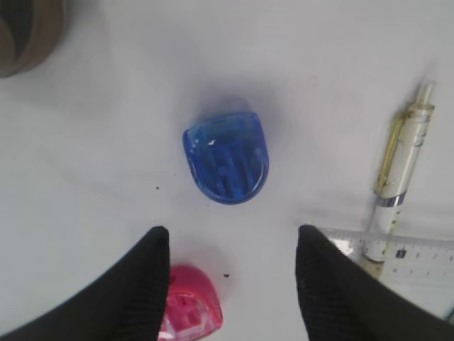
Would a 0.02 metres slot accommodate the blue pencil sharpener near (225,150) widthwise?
no
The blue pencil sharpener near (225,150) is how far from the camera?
It's about 15.4 centimetres away.
